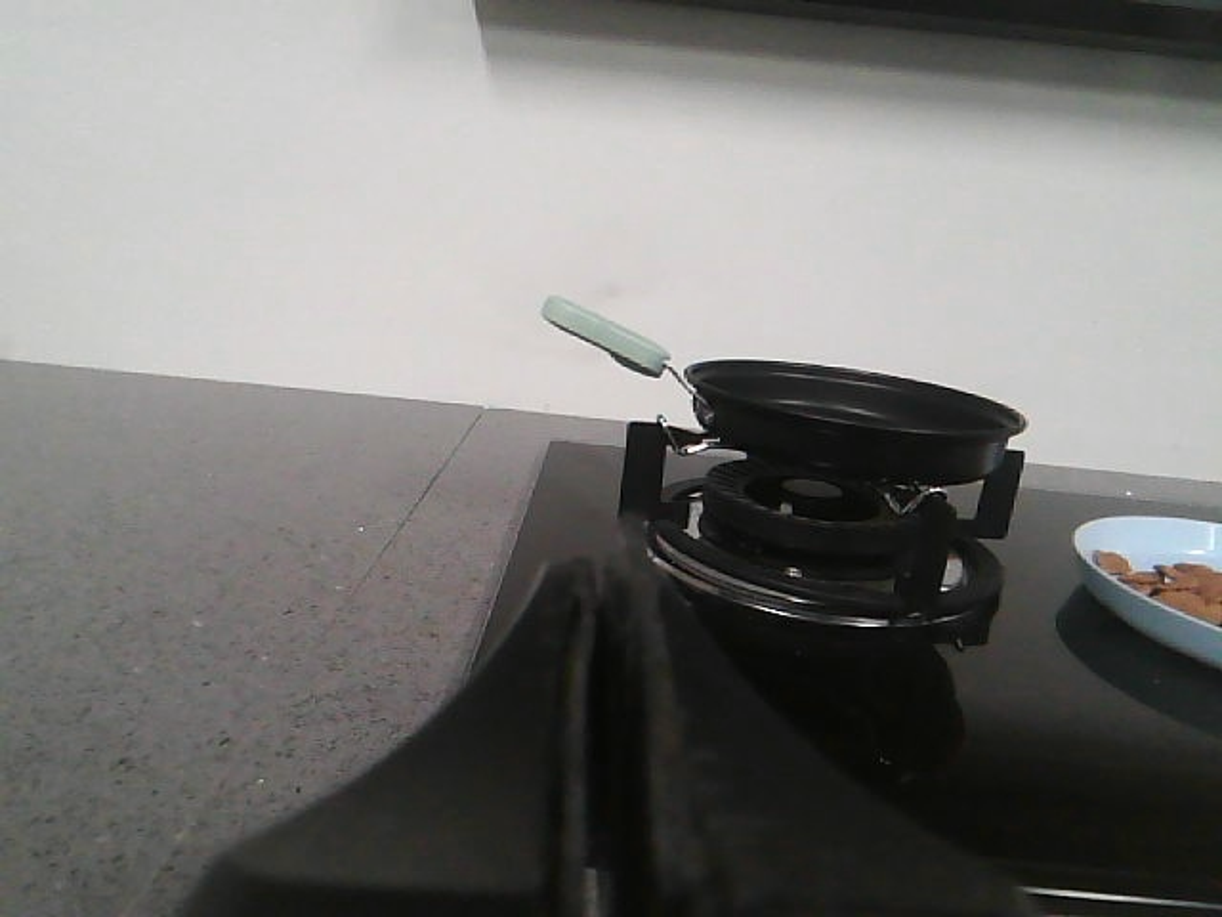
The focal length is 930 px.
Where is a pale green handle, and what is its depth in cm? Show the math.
Position in the image: (621, 342)
Endpoints: (543, 305), (664, 366)
Span in the image = √((664 − 543)² + (366 − 305)²) = 136 px
Real span ≈ 6.0 cm
Depth = focal length × real span / span in the image = 930 × 6.0 / 136 = 41.0 cm
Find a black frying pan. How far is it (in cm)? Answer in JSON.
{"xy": [739, 405], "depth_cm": 41.5}
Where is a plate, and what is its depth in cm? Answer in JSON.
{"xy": [1148, 539], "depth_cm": 52.8}
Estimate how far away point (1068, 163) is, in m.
0.704
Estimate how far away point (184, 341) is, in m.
0.748
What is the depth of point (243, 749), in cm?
29.0
